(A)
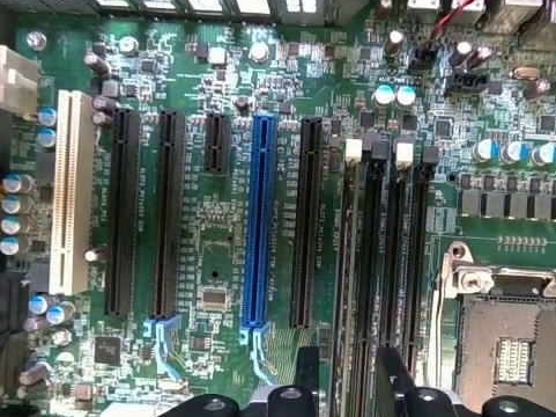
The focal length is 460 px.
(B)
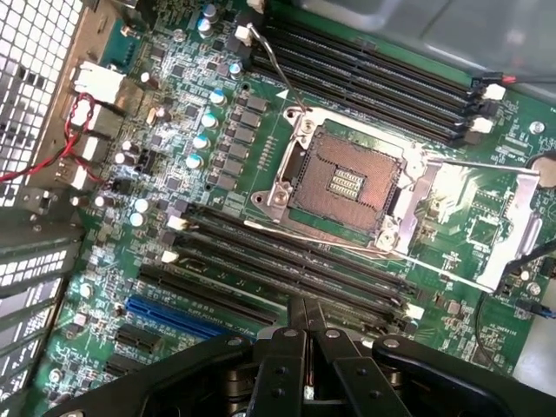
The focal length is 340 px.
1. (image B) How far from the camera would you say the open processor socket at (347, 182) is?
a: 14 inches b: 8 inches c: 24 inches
b
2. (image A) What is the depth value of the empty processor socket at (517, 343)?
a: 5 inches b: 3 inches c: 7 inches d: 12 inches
c
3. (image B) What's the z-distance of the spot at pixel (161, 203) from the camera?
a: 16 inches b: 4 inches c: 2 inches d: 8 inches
d
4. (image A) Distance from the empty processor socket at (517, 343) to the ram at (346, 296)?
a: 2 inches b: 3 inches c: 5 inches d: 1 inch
b
